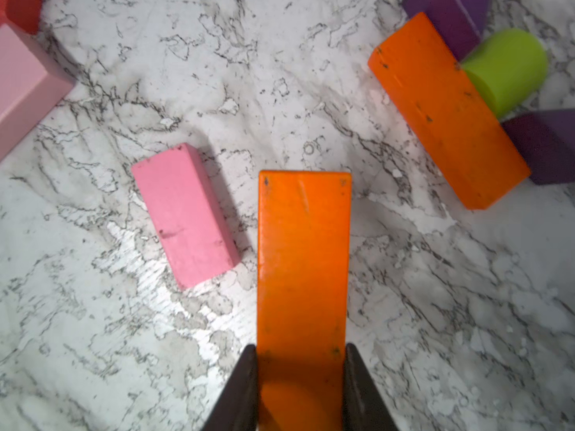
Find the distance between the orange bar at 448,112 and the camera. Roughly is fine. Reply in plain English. The camera is separated from the orange bar at 448,112 by 119 mm.
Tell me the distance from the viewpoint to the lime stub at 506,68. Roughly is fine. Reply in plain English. The lime stub at 506,68 is at a depth of 116 mm.
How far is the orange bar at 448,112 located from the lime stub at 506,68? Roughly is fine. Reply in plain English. As the crow flies, the orange bar at 448,112 to the lime stub at 506,68 is 32 mm.
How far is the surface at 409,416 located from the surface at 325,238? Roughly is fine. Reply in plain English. The surface at 409,416 and the surface at 325,238 sit about 121 mm from each other.
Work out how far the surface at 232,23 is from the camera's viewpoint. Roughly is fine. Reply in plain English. The surface at 232,23 sits 139 mm from the camera.
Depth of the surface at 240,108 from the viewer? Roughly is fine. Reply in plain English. Looking through the camera, the surface at 240,108 is about 139 mm away.
